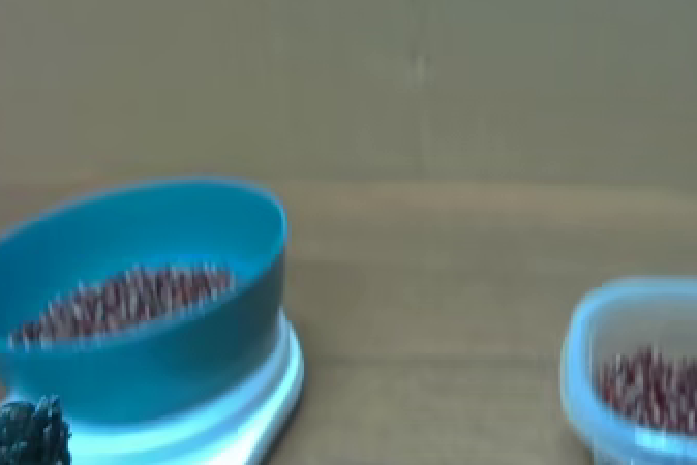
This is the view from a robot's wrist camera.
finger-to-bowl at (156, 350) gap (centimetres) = 21.8
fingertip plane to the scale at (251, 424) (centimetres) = 18.5
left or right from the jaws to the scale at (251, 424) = left
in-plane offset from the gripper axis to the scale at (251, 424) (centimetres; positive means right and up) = [-7.5, -17.4]
